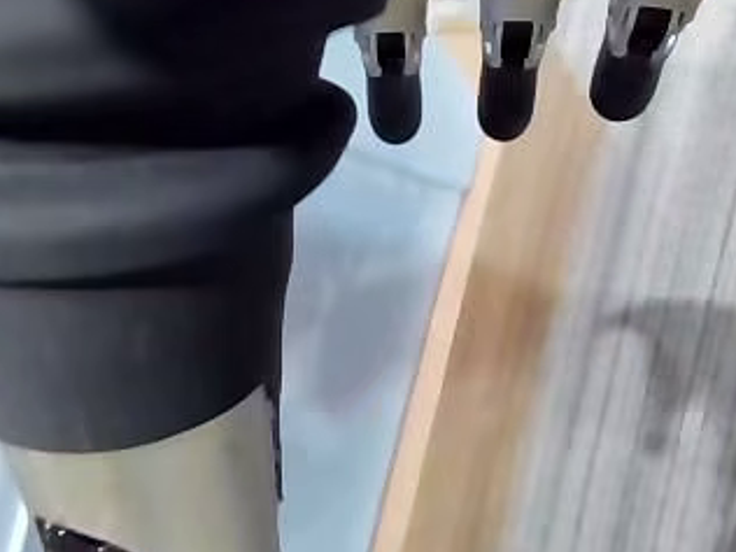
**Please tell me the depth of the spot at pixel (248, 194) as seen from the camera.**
Around 5.7cm.

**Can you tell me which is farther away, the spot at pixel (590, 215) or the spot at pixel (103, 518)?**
The spot at pixel (590, 215) is deeper.

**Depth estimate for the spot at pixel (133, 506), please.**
I'd say 7.1cm.

